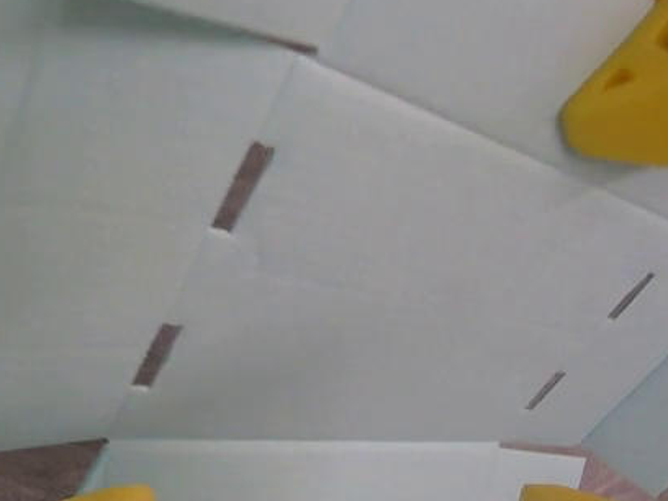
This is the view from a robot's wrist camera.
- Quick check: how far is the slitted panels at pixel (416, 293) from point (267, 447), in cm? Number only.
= 5.6
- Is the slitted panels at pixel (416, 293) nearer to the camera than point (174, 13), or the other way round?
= point (174, 13)
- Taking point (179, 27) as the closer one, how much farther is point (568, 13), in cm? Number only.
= 3.3
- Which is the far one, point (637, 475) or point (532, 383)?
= point (637, 475)
